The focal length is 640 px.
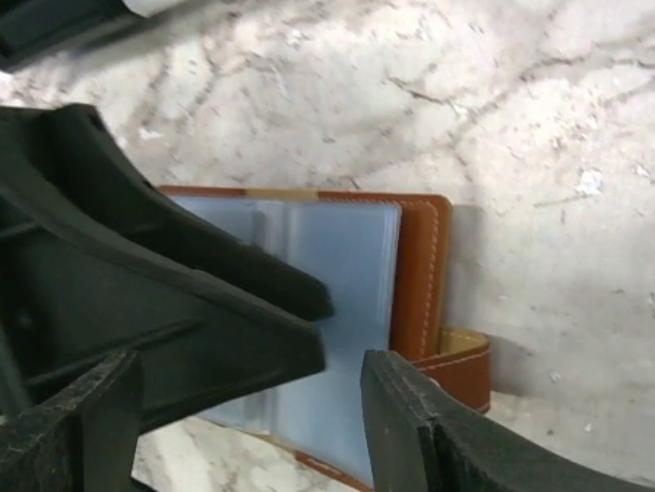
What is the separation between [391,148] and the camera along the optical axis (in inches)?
9.13

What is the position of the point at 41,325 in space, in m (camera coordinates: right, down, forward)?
(-0.078, 0.022, 0.167)

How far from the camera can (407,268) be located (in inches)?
8.23

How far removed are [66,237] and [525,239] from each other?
13.6 cm

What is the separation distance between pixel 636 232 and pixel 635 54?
0.050 metres

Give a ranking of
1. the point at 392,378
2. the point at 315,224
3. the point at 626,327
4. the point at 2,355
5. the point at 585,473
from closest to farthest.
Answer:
the point at 585,473, the point at 392,378, the point at 2,355, the point at 626,327, the point at 315,224

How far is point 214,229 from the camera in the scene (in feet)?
0.724

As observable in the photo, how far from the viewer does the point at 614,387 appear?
18.5cm

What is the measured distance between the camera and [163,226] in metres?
0.216

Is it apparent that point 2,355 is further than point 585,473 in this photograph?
Yes

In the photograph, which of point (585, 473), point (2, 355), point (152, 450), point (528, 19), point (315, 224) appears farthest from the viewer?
point (152, 450)

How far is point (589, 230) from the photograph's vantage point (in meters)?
0.192

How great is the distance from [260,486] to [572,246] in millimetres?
160

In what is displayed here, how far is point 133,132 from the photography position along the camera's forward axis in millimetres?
322

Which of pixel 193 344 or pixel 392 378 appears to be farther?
pixel 193 344

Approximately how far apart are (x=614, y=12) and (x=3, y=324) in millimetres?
189

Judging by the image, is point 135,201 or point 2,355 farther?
point 135,201

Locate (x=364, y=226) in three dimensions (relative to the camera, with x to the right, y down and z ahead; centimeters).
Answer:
(1.2, -0.6, 21.4)

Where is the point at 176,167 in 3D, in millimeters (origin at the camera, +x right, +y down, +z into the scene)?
(-73, -37, 302)

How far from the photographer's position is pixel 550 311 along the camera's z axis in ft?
0.646

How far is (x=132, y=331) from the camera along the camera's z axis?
0.556 feet

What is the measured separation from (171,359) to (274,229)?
85 millimetres

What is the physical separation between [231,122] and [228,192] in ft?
0.102
